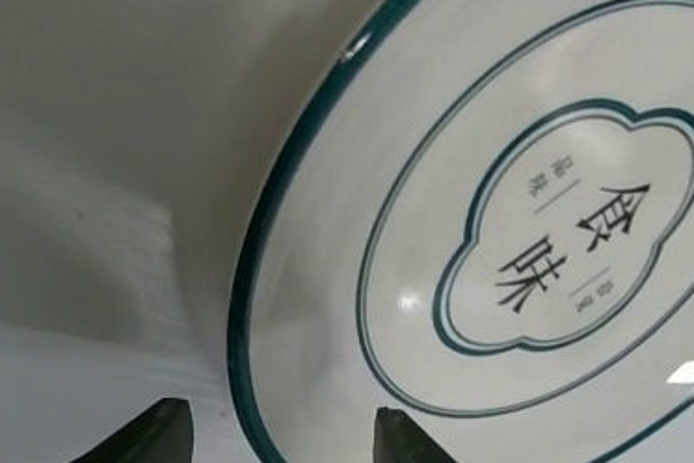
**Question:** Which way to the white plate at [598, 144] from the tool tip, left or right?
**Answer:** Right

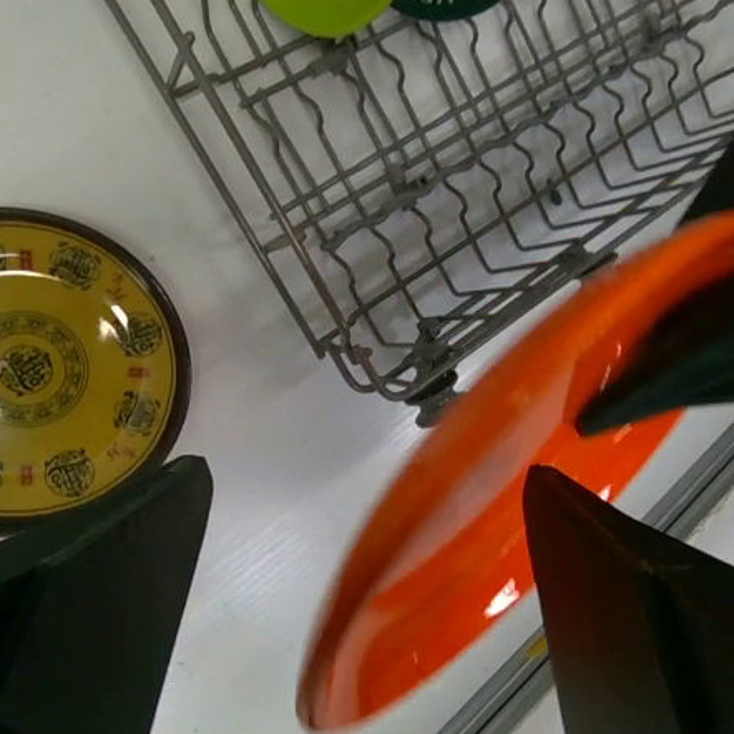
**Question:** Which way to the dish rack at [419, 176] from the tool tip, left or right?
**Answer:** Right

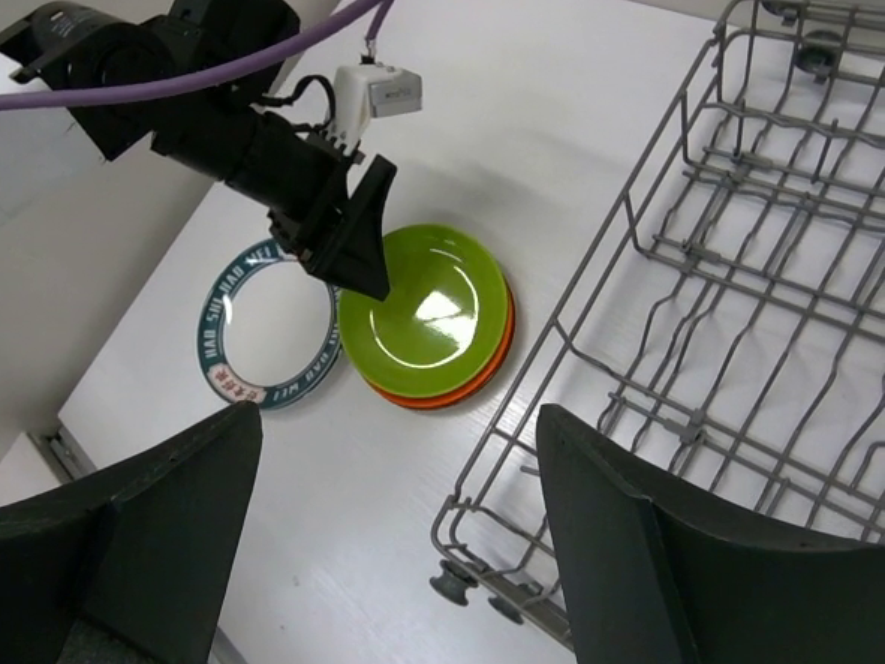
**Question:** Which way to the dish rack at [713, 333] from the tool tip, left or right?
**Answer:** Right

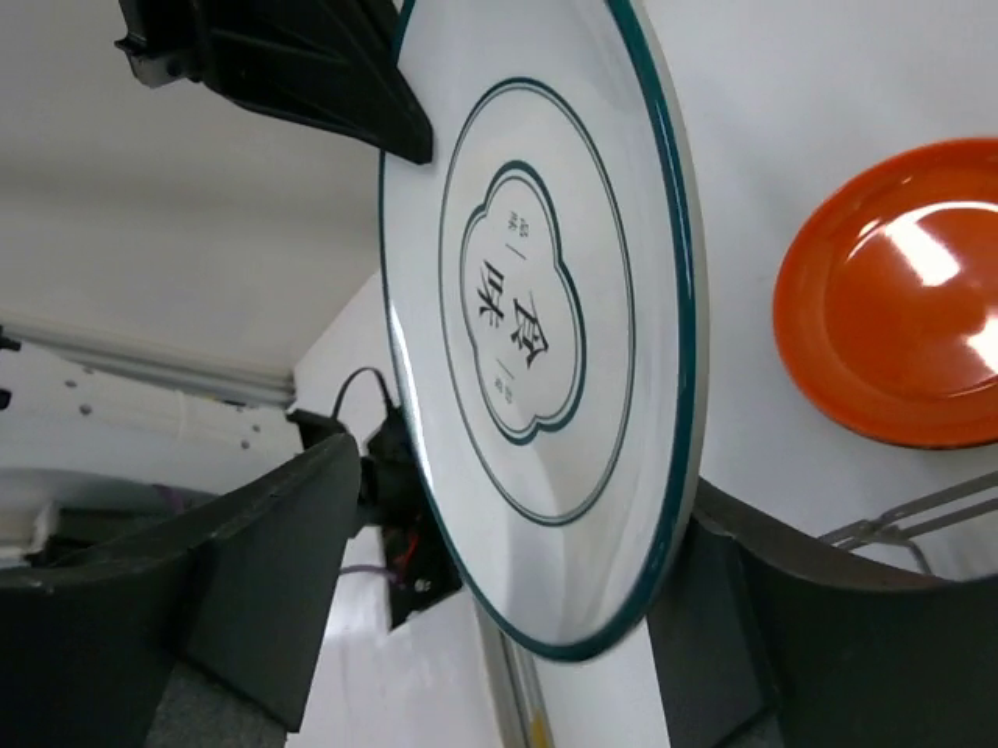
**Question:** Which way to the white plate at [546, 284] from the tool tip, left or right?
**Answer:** Right

